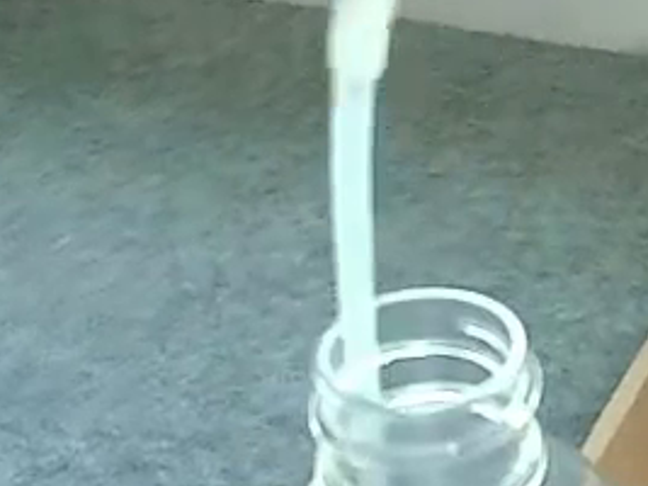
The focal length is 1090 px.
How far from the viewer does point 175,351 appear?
0.385 metres

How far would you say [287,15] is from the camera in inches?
23.43

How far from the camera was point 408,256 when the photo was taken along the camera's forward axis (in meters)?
0.401

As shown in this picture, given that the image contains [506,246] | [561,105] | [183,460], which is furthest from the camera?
[561,105]

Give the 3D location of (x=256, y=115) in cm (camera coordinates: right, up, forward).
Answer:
(-3.0, 5.8, 51.3)

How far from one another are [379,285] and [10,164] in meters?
0.211

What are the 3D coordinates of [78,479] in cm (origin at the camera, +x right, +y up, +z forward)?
(-7.3, -7.2, 34.4)

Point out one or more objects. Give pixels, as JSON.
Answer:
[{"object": "clear bottle", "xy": [428, 450]}]

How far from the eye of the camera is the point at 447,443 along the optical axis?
0.319ft

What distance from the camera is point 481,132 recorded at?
0.460 m

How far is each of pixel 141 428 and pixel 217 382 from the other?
2.8 centimetres

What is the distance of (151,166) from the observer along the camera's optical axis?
0.494m

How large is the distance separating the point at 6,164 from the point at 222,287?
0.161 m

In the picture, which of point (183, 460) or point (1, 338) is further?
point (1, 338)

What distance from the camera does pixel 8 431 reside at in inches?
14.56

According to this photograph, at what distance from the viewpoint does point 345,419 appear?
0.098m

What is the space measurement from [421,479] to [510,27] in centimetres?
45.2

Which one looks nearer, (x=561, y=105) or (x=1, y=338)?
(x=1, y=338)
